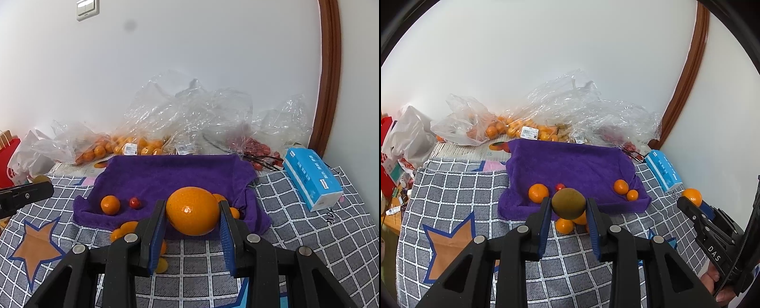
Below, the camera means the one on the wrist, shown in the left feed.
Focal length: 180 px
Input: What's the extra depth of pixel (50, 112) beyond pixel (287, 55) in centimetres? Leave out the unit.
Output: 10.8
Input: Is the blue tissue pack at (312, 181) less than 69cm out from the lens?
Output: Yes.
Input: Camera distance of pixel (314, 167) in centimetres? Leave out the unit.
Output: 31.6
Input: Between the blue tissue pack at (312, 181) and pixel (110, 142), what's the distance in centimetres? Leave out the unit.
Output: 57.6
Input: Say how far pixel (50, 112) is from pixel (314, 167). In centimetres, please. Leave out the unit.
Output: 89.7
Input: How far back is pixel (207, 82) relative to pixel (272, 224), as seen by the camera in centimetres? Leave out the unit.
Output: 20.8
